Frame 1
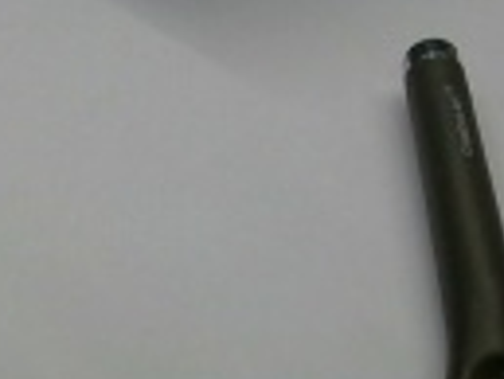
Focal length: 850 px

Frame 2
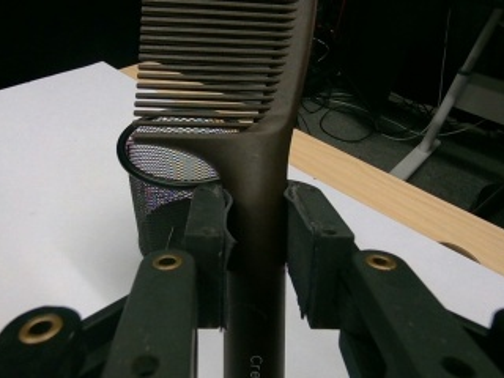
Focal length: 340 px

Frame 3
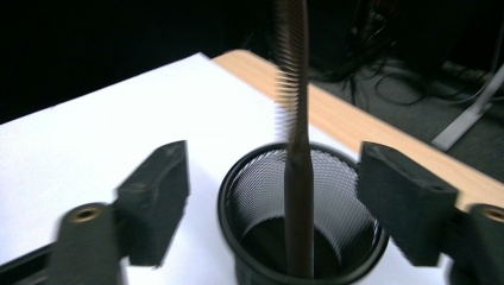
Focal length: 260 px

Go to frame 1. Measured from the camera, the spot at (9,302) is 22 cm away.
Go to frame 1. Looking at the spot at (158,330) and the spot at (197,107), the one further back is the spot at (197,107).
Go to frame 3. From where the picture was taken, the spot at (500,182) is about 104 cm away.
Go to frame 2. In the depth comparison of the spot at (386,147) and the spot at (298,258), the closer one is the spot at (298,258).
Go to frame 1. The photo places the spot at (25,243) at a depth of 23 cm.
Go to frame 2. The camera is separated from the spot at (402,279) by 7 cm.
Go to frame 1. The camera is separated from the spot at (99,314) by 22 cm.
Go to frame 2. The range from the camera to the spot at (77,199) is 31 cm.
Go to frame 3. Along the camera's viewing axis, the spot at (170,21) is 67 cm out.
